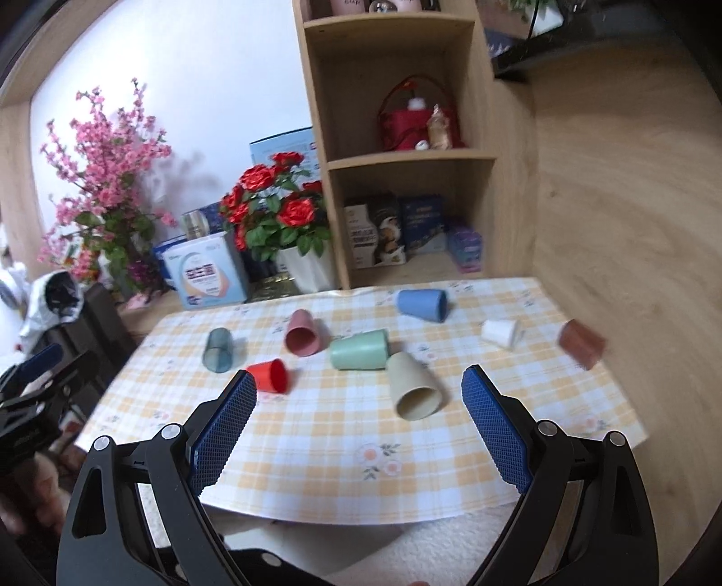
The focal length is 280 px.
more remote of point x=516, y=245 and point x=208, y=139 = point x=208, y=139
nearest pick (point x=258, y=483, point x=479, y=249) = point x=258, y=483
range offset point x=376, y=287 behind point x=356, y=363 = 0.273 m
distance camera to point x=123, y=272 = 0.983 m
